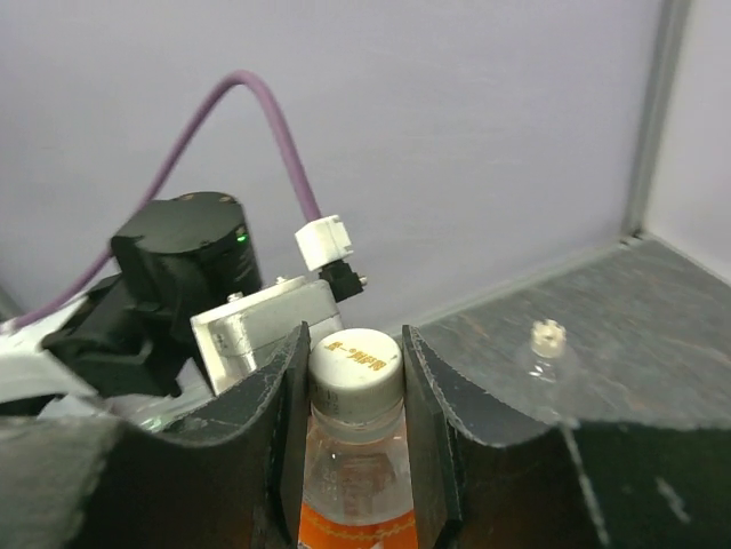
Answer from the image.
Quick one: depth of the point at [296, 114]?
Around 58.2cm.
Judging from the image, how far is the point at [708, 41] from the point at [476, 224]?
Around 40.5cm.
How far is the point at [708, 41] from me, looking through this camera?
Around 62.3cm.
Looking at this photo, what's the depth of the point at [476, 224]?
Around 77.1cm.
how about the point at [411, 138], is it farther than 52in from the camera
No.
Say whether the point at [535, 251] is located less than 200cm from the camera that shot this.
Yes.
